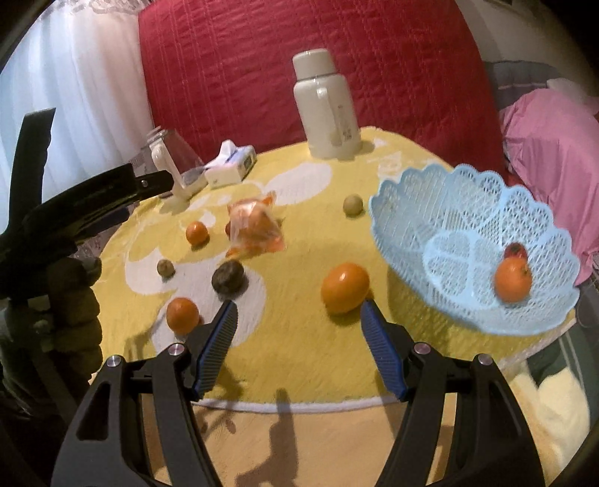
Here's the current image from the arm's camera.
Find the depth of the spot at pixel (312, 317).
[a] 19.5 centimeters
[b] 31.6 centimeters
a
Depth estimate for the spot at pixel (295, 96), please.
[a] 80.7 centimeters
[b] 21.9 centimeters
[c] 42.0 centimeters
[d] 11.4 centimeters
c
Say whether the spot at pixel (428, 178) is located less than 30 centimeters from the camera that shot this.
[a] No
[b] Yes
b
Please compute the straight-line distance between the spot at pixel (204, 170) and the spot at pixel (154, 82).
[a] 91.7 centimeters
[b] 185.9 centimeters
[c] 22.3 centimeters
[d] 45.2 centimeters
a
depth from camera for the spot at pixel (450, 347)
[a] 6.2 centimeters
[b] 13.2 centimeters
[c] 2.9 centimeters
b
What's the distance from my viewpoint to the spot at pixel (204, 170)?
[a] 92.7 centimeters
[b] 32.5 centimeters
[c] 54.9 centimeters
c
